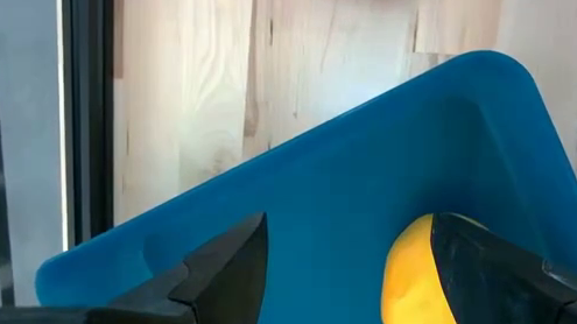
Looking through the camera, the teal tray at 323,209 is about 9 in away.
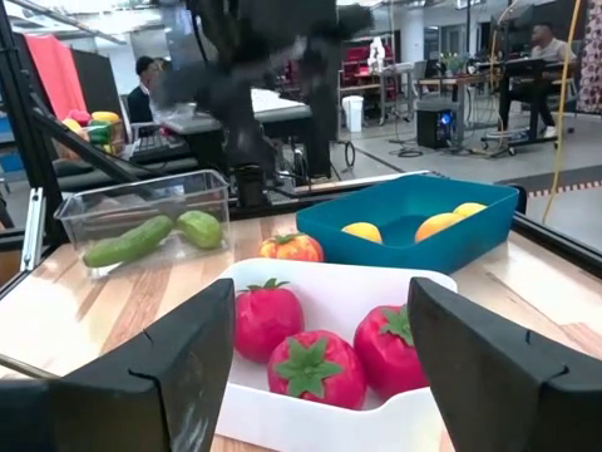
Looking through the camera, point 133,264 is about 23 in away.
